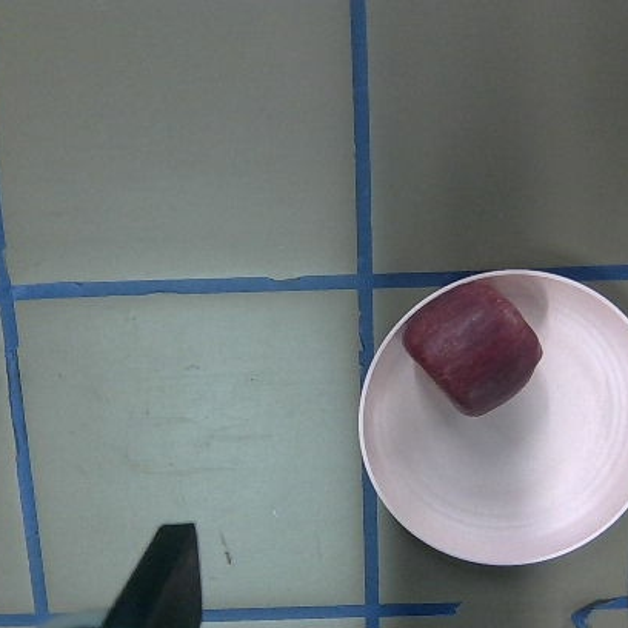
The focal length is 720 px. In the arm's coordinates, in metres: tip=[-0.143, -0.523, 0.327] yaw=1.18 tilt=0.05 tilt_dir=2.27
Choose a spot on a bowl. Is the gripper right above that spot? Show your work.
Bowl: at (519, 484)
Where the gripper would land: (380, 350)
Error right in the image ≈ 0.096 m
Error up in the image ≈ -0.098 m
Image right, in the arm's axes = (cos(yaw), sin(yaw)) = (cos(1.18), sin(1.18)) = (0.381, 0.925)
Image up, in the arm's axes = (-sin(yaw), cos(yaw)) = (-0.925, 0.381)
Move = error right × image right + error up × image up = 0.096 × (0.381, 0.925) + (-0.098) × (-0.925, 0.381) = (0.127, 0.051) m
New position = tip + move = (-0.143, -0.523) + (0.127, 0.051) = (-0.016, -0.472) m
Length of the move = √(0.127² + 0.051²) = 0.137 m
Lined up (within 0.02 m)? 0.137 ≥ 0.02, so no
